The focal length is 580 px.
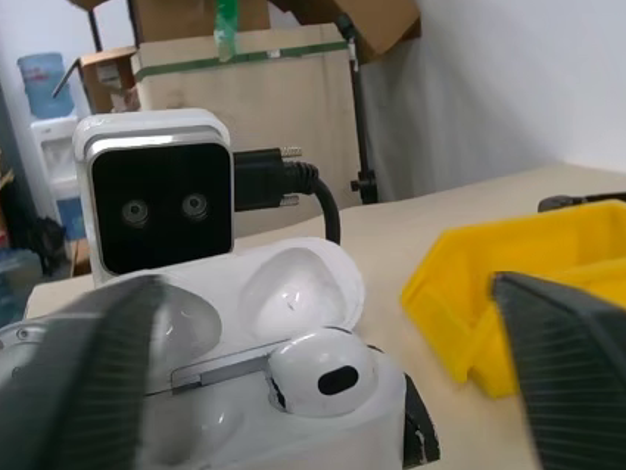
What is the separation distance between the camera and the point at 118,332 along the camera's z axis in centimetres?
7.6

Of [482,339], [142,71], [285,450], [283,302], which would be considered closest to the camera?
[285,450]

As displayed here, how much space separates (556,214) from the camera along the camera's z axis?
45.0 cm

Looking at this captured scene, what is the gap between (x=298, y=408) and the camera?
0.309 ft

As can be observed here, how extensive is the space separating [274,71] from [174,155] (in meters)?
0.93

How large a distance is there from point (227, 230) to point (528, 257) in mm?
332

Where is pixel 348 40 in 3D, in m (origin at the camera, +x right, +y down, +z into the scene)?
(0.067, -0.363, 1.102)

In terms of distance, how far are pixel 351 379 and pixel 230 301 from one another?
46 millimetres

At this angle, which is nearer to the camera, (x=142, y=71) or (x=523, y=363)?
(x=523, y=363)

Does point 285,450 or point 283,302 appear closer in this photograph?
point 285,450

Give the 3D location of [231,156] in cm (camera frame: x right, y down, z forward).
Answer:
(-2.4, -2.3, 17.6)

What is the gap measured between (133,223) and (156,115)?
0.03 meters

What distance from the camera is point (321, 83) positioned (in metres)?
1.10

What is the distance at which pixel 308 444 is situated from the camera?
8.8cm

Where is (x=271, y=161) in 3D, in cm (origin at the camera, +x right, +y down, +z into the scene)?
(-1.4, -2.4, 19.5)

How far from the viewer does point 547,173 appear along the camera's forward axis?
2.822ft

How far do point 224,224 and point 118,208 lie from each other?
0.106ft

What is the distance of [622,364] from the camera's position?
6.8cm

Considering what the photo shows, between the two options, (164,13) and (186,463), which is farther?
(164,13)

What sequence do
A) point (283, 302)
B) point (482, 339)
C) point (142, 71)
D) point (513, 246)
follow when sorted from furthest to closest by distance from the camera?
1. point (142, 71)
2. point (513, 246)
3. point (482, 339)
4. point (283, 302)

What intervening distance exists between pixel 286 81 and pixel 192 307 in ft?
3.23

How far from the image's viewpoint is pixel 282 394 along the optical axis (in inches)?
3.80

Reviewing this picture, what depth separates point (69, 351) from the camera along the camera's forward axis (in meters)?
0.07
